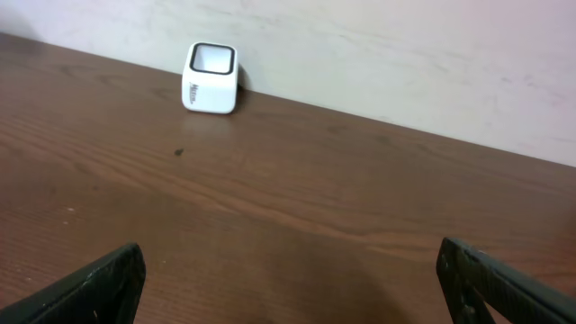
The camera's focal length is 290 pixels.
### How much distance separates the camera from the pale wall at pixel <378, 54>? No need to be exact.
Estimated at 0.52 meters.

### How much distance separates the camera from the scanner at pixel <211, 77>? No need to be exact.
Estimated at 0.47 meters.

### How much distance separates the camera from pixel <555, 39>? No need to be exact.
Estimated at 0.45 meters.

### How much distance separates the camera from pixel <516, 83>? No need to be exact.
Estimated at 0.50 meters.

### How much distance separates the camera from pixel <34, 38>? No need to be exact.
Estimated at 0.65 meters.

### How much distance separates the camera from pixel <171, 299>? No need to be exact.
Estimated at 0.23 meters.

